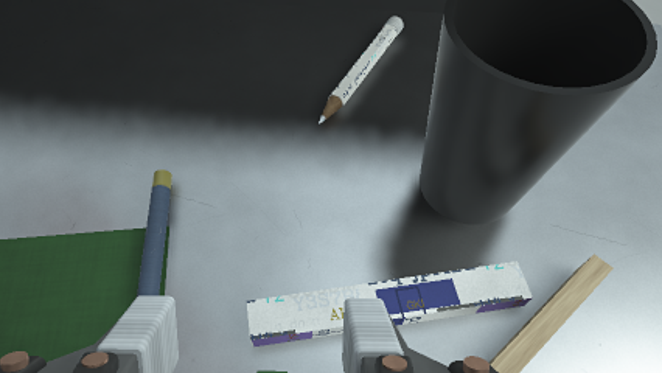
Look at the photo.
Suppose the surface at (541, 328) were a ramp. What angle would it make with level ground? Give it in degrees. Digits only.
1
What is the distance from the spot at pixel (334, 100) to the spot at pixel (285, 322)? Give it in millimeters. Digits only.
126
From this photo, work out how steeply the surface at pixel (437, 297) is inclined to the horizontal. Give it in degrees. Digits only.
0
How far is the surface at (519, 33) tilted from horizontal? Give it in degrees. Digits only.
84
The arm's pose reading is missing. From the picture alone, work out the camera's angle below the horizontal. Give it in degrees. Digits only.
55
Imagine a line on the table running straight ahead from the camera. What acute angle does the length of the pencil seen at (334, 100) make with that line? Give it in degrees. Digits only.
26
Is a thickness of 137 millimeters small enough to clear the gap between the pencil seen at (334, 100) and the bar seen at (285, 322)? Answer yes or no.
no
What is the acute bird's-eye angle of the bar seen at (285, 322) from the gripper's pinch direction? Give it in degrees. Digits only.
9
